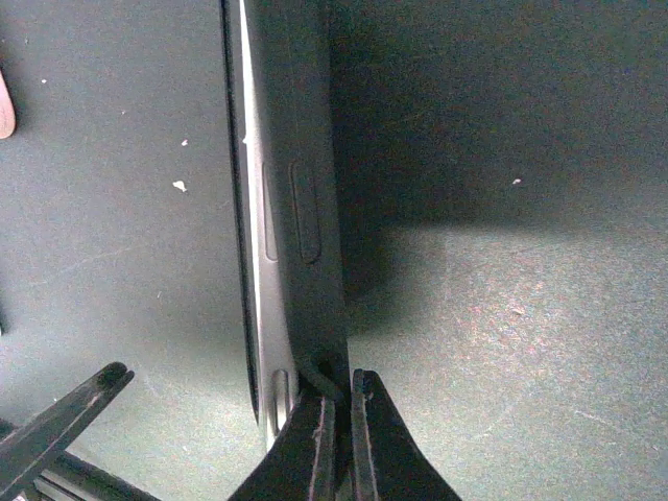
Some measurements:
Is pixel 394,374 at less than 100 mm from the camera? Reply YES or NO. NO
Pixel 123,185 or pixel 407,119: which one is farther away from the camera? pixel 123,185
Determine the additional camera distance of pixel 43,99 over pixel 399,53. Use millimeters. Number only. 68
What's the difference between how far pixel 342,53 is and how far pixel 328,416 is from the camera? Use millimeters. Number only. 44
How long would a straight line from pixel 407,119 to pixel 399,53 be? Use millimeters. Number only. 17
